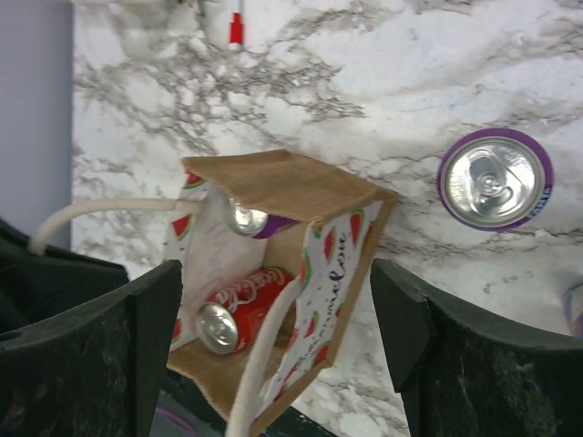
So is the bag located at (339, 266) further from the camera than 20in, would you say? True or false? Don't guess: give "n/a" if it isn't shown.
False.
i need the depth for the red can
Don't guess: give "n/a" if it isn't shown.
Approx. 13.6in.
